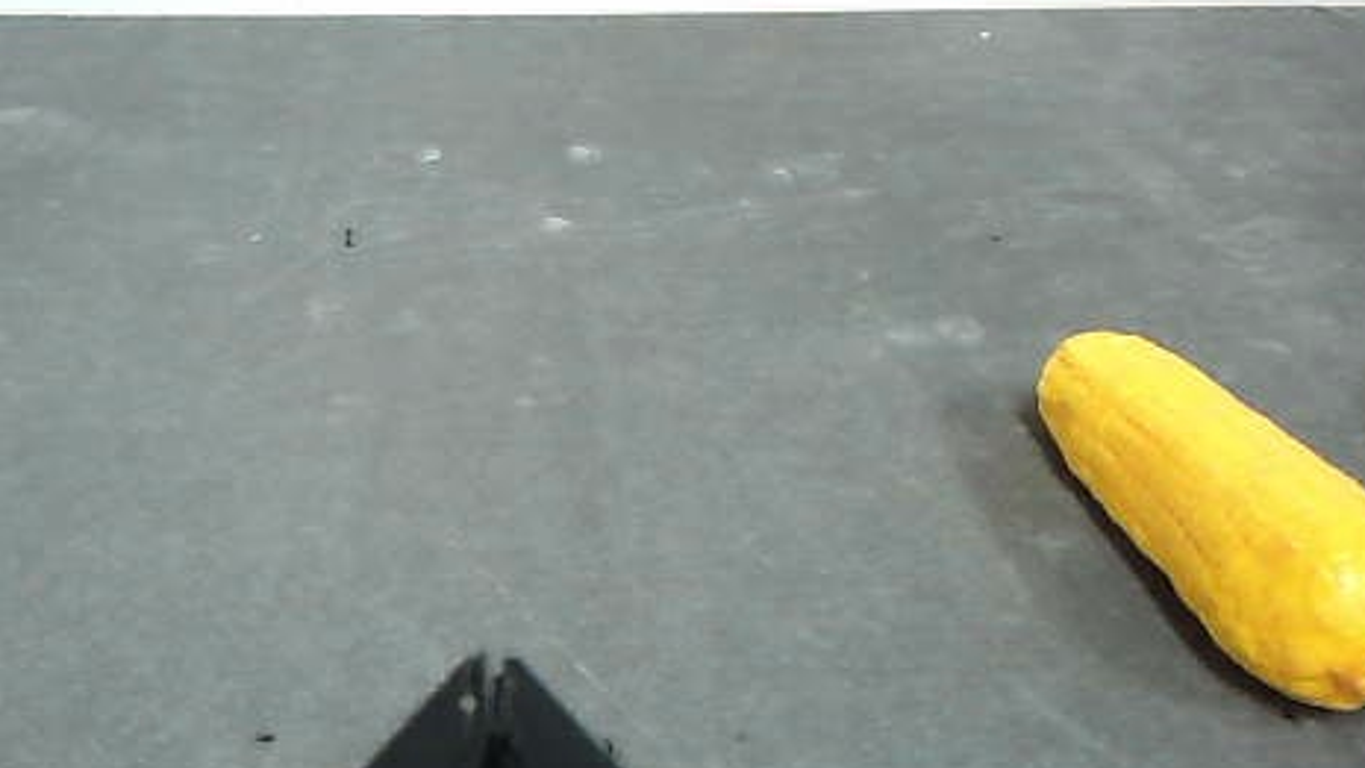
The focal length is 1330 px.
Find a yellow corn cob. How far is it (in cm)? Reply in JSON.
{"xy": [1231, 510], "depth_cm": 29.3}
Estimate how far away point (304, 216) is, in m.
0.49
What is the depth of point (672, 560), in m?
0.33
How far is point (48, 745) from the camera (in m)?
0.28
